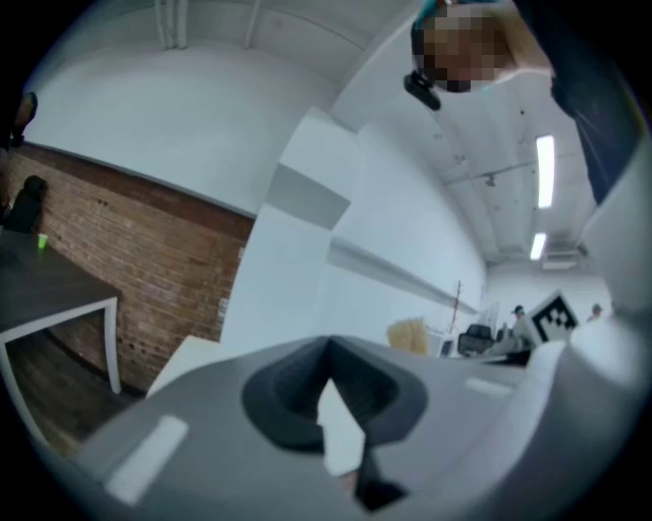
Operator: What is the direct line distance between the surface at (206,313) and the scrubber at (408,333)?
Robot: Somewhere around 96.5 centimetres.
Operator: Tell me the distance between the camera and the scrubber at (408,333).
Robot: Roughly 15.9 centimetres.
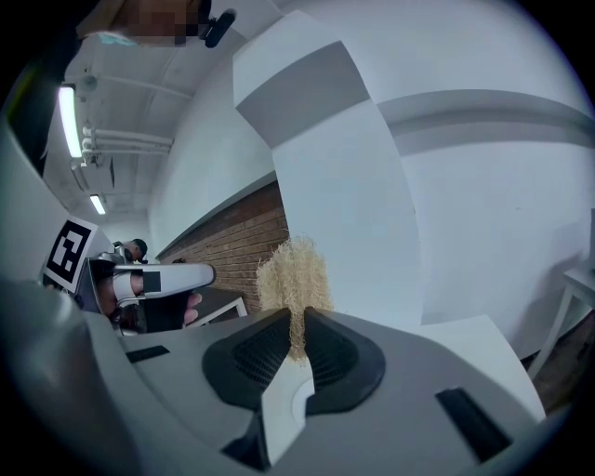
Operator: What is the direct line distance between the scrubber at (292,276) and the surface at (191,218)?
Robot: Somewhere around 139.3 centimetres.
Operator: Tell me the distance between the camera and the scrubber at (292,276).
Robot: Roughly 11.1 centimetres.
